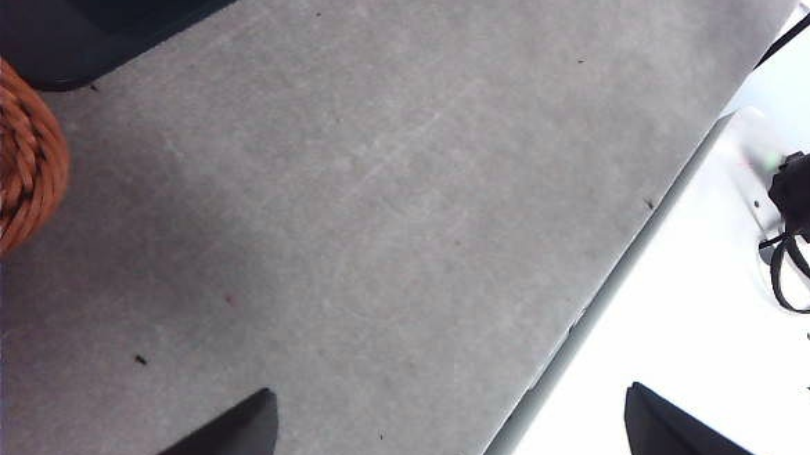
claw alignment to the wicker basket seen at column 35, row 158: left: 139 millimeters and up: 27 millimeters
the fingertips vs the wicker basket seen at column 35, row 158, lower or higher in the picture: lower
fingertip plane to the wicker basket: 101 millimeters
